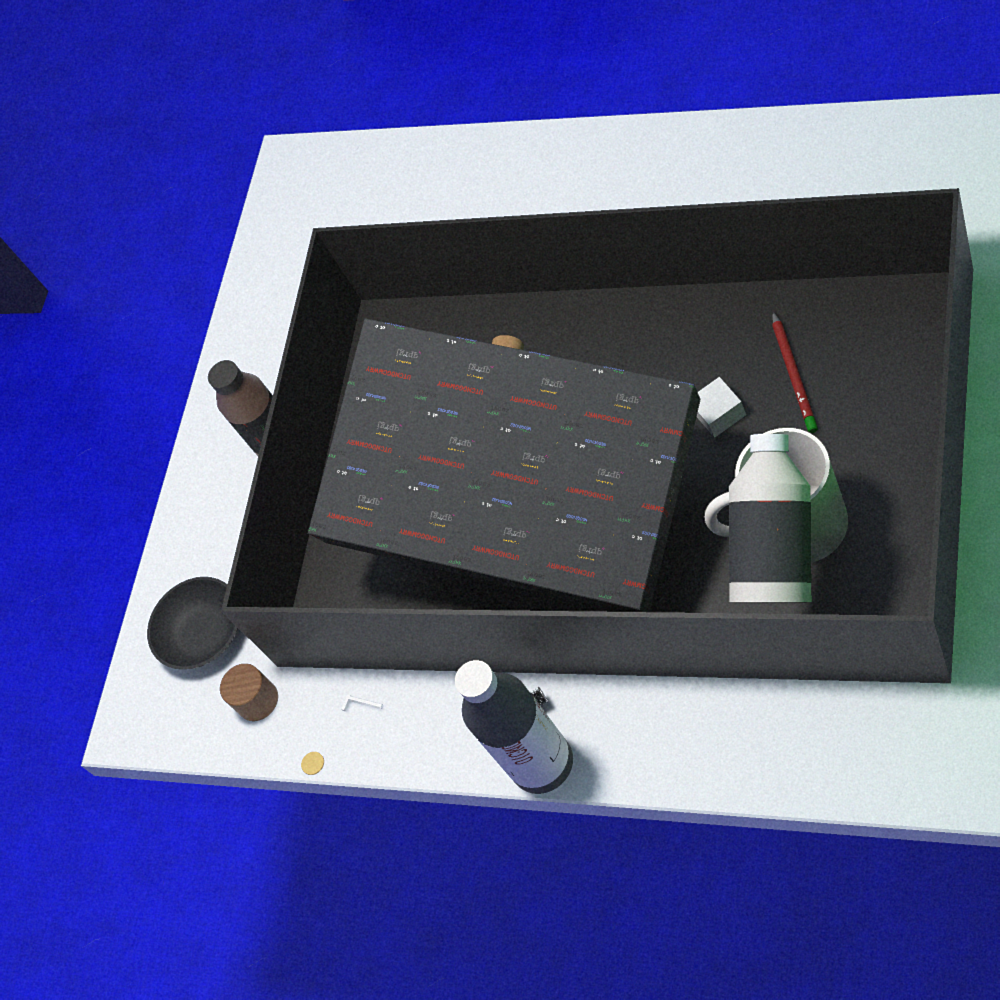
[request] What's the distance from my viewpoint to the hex key at pixel <360, 701>? A rough figure will do.
[reply] Maybe 169cm.
[request] Where along the depth axis is the bowl at pixel <190, 624>, counting from the camera? A rough figure will do.
[reply] 179cm.
[request] Give me the range from the camera to the box at pixel <506, 465>. A rough figure will do.
[reply] Depth: 161cm.
[request] Given 100cm, is the cylinder at pixel <249, 692> nearer the camera than that?
[reply] no
[request] what depth is the point at <628, 455> at
A rough figure will do.
[reply] Approximately 159cm.
[request] What is the direct line distance between the hex key at pixel <360, 701> and the point at <524, 738>? A rough figure will do.
[reply] Around 23cm.
